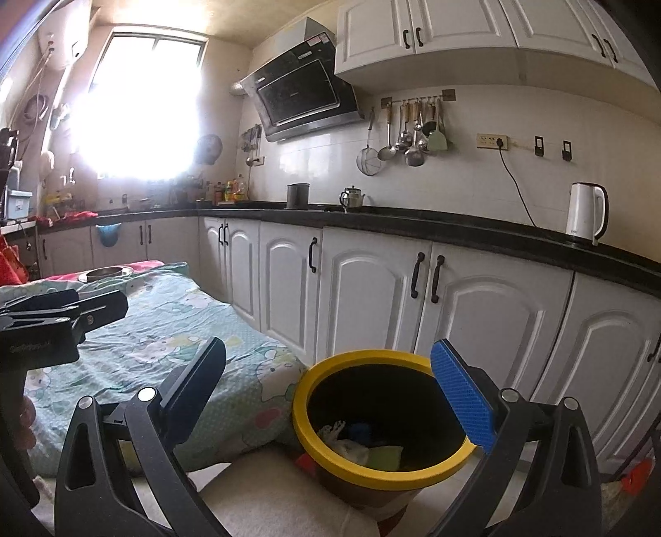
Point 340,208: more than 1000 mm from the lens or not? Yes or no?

yes

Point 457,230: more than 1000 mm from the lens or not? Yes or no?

no

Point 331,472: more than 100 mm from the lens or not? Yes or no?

yes

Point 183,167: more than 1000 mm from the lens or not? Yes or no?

yes

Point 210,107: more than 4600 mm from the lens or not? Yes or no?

no

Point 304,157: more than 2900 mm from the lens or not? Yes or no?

no

